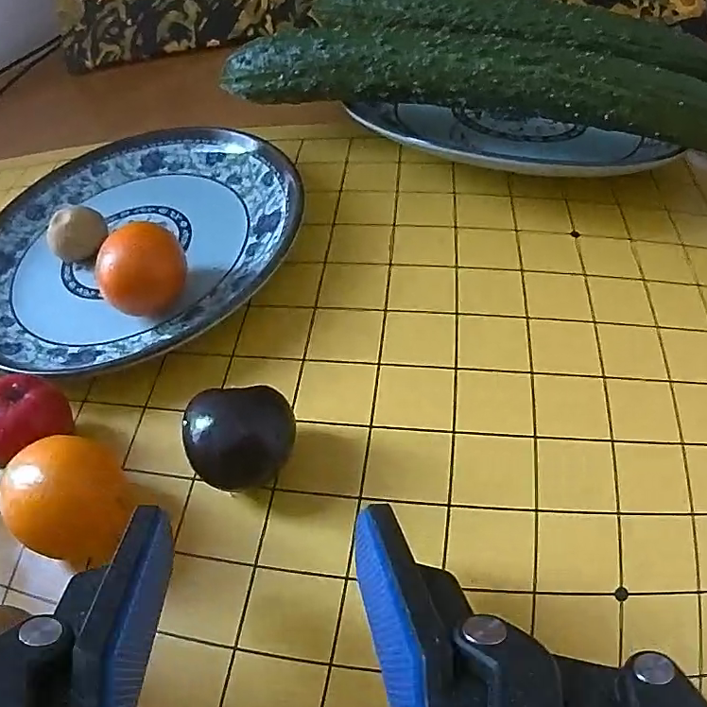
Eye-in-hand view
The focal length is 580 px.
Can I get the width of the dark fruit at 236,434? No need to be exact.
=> 1 inch
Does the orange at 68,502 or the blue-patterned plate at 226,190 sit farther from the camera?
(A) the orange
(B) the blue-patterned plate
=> B
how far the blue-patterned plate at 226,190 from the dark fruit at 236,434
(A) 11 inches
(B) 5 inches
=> B
